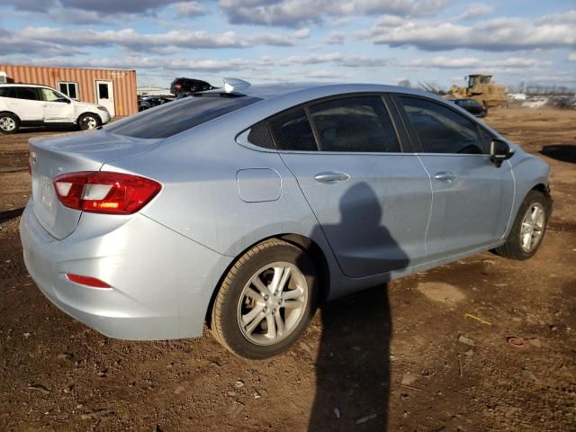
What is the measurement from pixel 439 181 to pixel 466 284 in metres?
1.12

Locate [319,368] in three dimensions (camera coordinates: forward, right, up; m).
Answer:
(2.72, 0.18, -0.89)

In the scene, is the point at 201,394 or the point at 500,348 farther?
the point at 500,348

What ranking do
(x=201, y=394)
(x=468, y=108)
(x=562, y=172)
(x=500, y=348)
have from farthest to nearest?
(x=468, y=108)
(x=562, y=172)
(x=500, y=348)
(x=201, y=394)

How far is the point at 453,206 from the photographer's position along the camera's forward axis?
3480 mm

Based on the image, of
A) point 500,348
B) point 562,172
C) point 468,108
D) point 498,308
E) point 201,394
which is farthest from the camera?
point 468,108

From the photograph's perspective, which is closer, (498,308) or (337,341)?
(337,341)

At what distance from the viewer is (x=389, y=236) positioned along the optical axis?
3139 mm

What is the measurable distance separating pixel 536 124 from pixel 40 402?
30032 millimetres

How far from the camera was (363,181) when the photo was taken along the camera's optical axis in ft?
9.56

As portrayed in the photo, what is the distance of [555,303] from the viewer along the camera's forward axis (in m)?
3.63

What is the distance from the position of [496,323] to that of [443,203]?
36.4 inches

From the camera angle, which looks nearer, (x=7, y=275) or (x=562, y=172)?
(x=7, y=275)

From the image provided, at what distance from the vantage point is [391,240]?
10.4 feet

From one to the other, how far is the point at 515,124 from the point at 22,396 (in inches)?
1161

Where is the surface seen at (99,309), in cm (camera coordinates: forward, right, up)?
(227, -92, -45)

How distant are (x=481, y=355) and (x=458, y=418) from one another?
2.24ft

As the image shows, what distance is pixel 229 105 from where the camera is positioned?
2898 millimetres

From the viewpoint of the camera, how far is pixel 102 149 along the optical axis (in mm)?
2459

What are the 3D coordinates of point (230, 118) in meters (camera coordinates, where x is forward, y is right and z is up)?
(2.65, -0.33, 0.56)

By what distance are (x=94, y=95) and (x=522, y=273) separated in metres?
28.8

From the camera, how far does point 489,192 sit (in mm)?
3758

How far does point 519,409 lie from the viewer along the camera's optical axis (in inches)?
93.5
